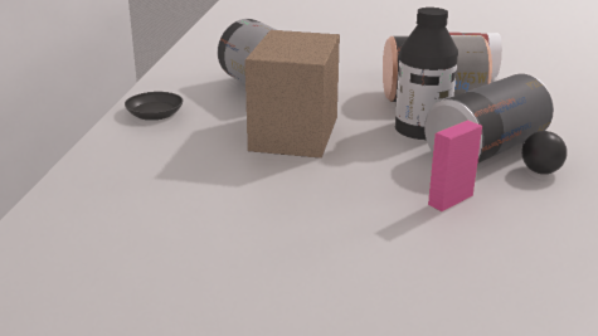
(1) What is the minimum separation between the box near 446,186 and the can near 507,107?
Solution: About 0.023 meters.
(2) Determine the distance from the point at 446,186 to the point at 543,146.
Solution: About 0.113 meters.
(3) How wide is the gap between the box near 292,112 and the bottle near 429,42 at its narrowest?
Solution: About 0.063 meters.
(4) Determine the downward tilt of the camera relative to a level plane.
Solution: About 27°.
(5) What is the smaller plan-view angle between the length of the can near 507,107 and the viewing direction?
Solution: About 51°.
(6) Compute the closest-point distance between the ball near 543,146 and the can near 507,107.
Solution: About 0.009 meters.
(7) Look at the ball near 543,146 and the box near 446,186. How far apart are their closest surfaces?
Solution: About 0.067 meters.
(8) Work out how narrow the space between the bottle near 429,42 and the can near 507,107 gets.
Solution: About 0.013 meters.
